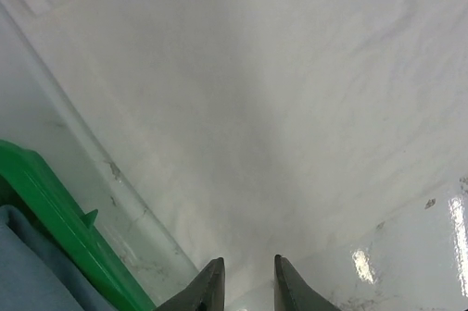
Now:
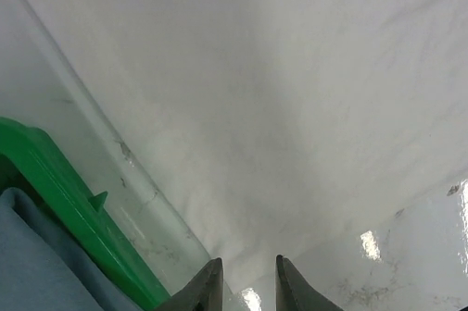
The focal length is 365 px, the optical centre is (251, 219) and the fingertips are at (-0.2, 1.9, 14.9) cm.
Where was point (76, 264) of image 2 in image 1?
[67, 277]
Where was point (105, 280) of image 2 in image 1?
[95, 294]
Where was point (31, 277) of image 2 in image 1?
[23, 290]
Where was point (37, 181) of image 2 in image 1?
[31, 199]
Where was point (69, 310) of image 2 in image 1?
out of view
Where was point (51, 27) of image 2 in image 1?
[44, 56]
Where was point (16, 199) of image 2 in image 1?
[10, 216]
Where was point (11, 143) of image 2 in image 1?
[7, 163]
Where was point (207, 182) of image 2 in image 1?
[193, 199]
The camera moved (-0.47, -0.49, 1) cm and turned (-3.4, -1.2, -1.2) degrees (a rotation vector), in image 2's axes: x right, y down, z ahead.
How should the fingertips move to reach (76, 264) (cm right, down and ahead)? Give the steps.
In image 1: (67, 277)
Lens distortion: small
Corrected for the turn = (67, 277) rotated by (3.4, 1.2, 1.2) degrees = (77, 251)
Parallax in y = 251 - 264 = -13 px
Pixels from centre = 251 - 219 = 32 px
Depth = (focal length · move down - pixels from centre · move ahead) / parallax = (365 · (-0.49) - 32 · 1) / (-13) = (-178.85 - 32) / (-13) = -210.85 / (-13) = 16.2 cm
Right of the camera = (x - centre x) · depth / focal length = (76 - 251) · 16.2 / 365 = -7.8 cm
Down from the camera = (y - centre y) · depth / focal length = (264 - 219) · 16.2 / 365 = 2.0 cm
Offset = (right, down, depth) - fingertips = (-7.8, 2.0, 16.2) - (-0.2, 1.9, 14.9) = (-7.6, 0.1, 1.3) cm
If I closed now, would that point be between the fingertips? no
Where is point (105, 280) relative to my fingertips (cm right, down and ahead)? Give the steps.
In image 1: (95, 294)
Lens distortion: small, but there's too little parallax to triangulate reliably
Estimated depth ≈ 17.5 cm
Right of the camera = (x - centre x) · depth / focal length = (105 - 251) · 17.5 / 365 = -7.0 cm
Down from the camera = (y - centre y) · depth / focal length = (280 - 219) · 17.5 / 365 = 2.9 cm
Offset = (right, down, depth) - fingertips = (-7.0, 2.9, 17.5) - (-0.2, 1.9, 14.9) = (-6.8, 1.0, 2.6) cm
If I closed now, would that point be between the fingertips? no
